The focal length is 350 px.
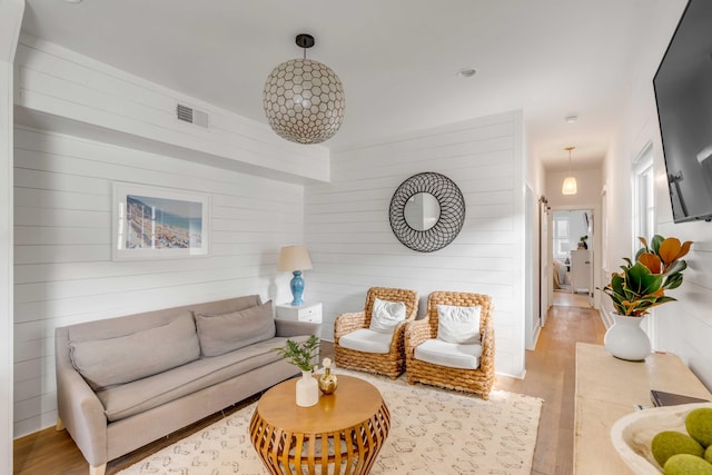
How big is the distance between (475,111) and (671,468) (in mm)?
3527

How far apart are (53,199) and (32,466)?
180 cm

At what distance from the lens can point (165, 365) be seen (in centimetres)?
275

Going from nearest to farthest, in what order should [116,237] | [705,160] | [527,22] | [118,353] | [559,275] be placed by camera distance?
[705,160]
[527,22]
[118,353]
[116,237]
[559,275]

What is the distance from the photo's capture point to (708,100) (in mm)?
1087

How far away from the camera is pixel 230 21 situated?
215cm

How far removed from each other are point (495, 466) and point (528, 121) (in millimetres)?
3360

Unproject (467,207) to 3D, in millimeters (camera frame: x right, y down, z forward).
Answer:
(1199, -322, 3781)

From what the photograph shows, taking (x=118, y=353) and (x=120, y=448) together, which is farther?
(x=118, y=353)

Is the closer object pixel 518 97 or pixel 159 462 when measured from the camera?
pixel 159 462

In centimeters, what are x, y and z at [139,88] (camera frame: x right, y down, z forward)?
(-170, -117, 277)

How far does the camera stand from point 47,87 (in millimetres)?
2305

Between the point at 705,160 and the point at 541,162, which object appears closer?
the point at 705,160

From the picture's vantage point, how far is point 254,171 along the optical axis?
13.4 ft

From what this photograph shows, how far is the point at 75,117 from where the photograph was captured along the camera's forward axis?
2420mm

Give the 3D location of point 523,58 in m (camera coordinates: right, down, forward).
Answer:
(1.21, -1.29, 2.55)

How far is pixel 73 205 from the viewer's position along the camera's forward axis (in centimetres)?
277

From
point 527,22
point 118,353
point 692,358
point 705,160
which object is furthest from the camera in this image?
point 118,353

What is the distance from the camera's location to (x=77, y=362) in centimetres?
240

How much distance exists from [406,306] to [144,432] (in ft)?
8.55

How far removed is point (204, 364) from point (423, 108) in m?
3.06

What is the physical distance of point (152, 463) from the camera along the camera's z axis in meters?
2.23

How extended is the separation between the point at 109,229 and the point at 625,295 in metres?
3.61
